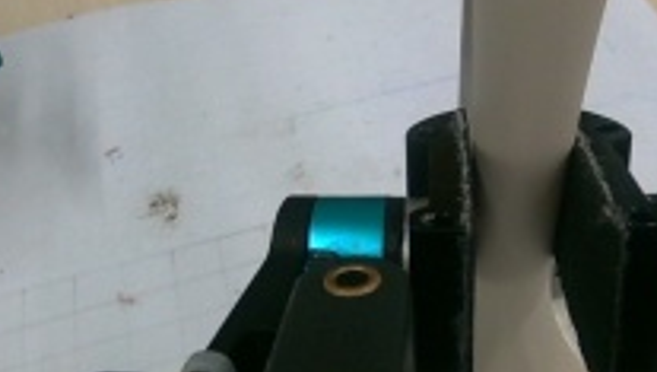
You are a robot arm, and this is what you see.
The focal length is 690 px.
Which is farther away in this picture, point (x=382, y=284) or point (x=420, y=1)?
=> The farther one is point (x=420, y=1).
In three-dimensional space, how far apart are point (x=74, y=227) and point (x=163, y=81)?
=> Around 0.109m, point to point.
Which of these is closer to the viewer: point (x=36, y=14) or point (x=166, y=354)?
=> Point (x=166, y=354) is in front.
Which object lies further away from the lens, point (x=163, y=81) or point (x=4, y=275)?
=> The more distant is point (x=163, y=81).
